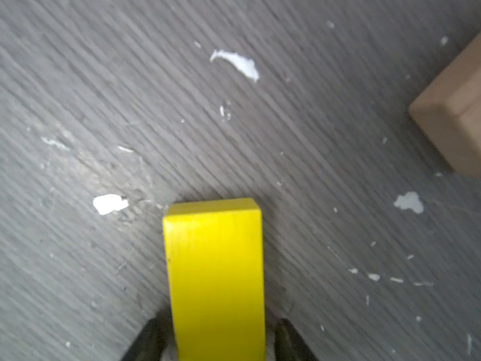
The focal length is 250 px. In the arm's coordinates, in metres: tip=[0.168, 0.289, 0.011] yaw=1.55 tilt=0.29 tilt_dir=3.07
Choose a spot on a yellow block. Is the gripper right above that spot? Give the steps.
Yellow block: at (215, 267)
Where the gripper would land: (226, 330)
Offset right in the image: about -0.005 m
Offset up in the image: about 0.031 m
Image right, in the arm's axes = (cos(yaw), sin(yaw)) = (cos(1.55), sin(1.55)) = (0.021, 1.000)
Image up, in the arm's axes = (-sin(yaw), cos(yaw)) = (-1.000, 0.021)
Move = offset right * image right + offset up * image up = -0.005 * (0.021, 1.000) + 0.031 * (-1.000, 0.021) = (-0.031, -0.004) m
New position = tip + move = (0.168, 0.289) + (-0.031, -0.004) = (0.137, 0.285) m
Length of the move = sqrt((-0.031)^2 + (-0.004)^2) = 0.031 m
Lined up (within 0.02 m)? 0.031 >= 0.02, so no
